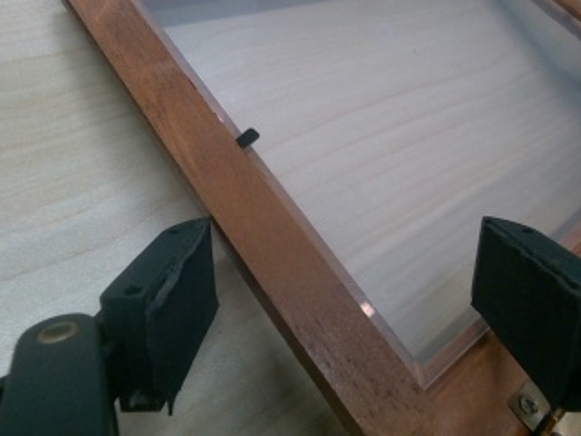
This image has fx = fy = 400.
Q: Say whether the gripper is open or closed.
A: Open
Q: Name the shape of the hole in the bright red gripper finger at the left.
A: The finger is black, not red
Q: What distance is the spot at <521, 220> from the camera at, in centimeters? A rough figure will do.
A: Roughly 18 centimetres
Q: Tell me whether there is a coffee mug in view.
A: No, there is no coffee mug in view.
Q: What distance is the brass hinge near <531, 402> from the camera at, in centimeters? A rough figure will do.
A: Roughly 8 centimetres
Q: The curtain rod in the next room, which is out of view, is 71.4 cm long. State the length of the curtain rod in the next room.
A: 71.4 cm
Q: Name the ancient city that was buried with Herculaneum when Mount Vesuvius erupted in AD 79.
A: The city of Pompeii was buried along with Herculaneum.
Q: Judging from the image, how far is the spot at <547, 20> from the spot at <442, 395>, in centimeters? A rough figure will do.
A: Roughly 29 centimetres
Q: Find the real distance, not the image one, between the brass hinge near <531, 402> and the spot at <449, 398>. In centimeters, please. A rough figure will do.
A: Roughly 2 centimetres
